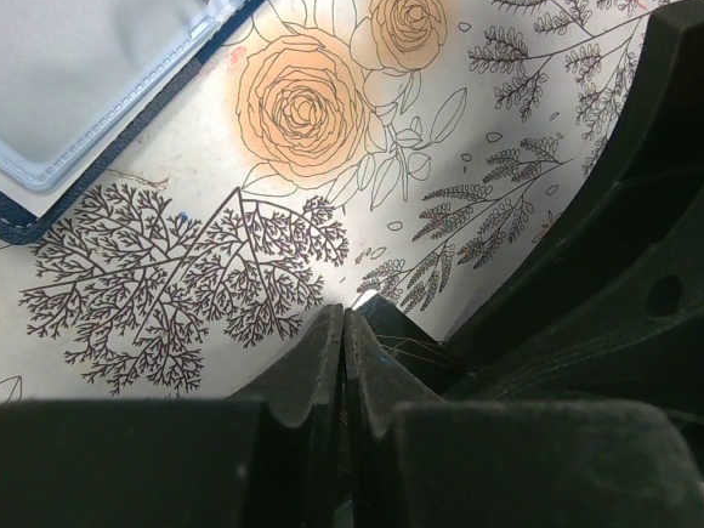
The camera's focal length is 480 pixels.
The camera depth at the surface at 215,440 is 32 millimetres.
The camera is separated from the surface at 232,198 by 128 millimetres.
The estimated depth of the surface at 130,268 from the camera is 121 millimetres.
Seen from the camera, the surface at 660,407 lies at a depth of 116 millimetres.
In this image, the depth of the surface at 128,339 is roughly 125 millimetres.
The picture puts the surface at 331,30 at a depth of 129 millimetres.
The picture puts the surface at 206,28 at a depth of 106 millimetres.
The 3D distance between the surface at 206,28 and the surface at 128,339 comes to 80 millimetres.
